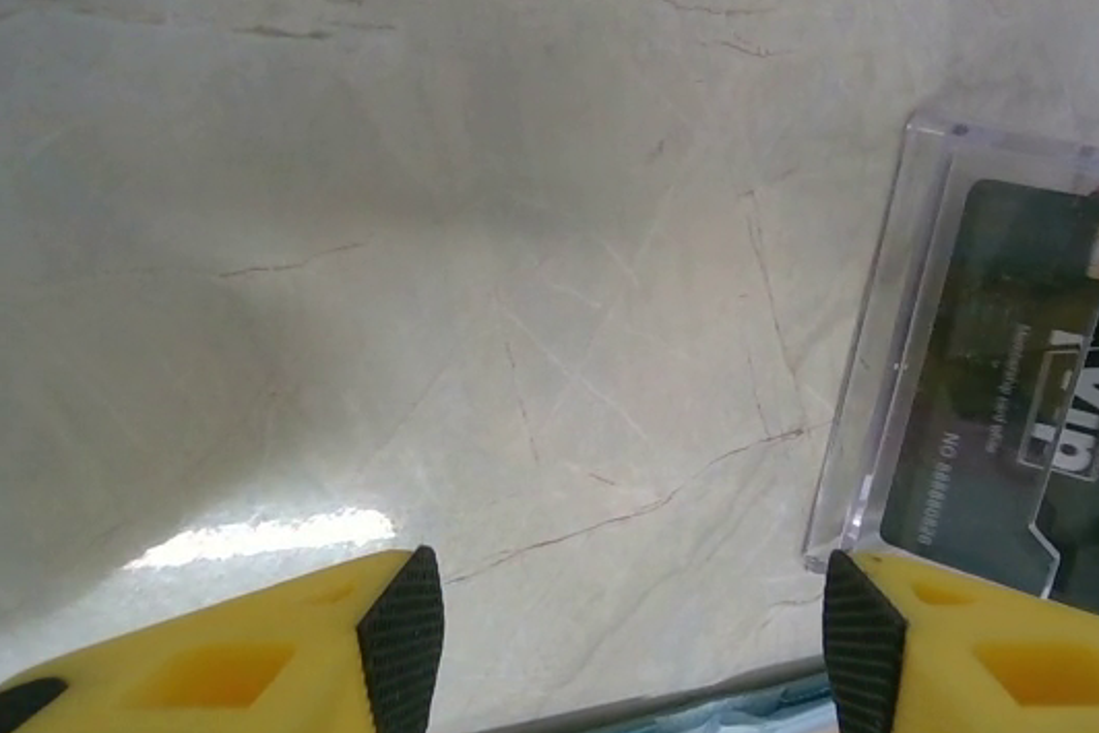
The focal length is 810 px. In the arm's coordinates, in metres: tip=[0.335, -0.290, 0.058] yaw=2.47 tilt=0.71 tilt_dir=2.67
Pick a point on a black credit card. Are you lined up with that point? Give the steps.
Black credit card: at (1066, 368)
Spot straight below the gripper: (462, 460)
Gap right in the image ≈ 0.117 m
Gap up in the image ≈ -0.006 m (measured in the arm's xy plane; from this camera angle, the point appears above the landing spot)
Image right, in the arm's axes = (cos(yaw), sin(yaw)) = (cos(2.47), sin(2.47)) = (-0.783, 0.622)
Image up, in the arm's axes = (-sin(yaw), cos(yaw)) = (-0.622, -0.783)
Move = gap right · image right + gap up · image up = 0.117 · (-0.783, 0.622) + (-0.006) · (-0.622, -0.783) = (-0.088, 0.077) m
Goal = tip + move = (0.335, -0.290) + (-0.088, 0.077) = (0.247, -0.213) m
Distance to move = √((-0.088)² + 0.077²) = 0.117 m
Lined up (within 0.02 m)? 0.117 ≥ 0.02, so no
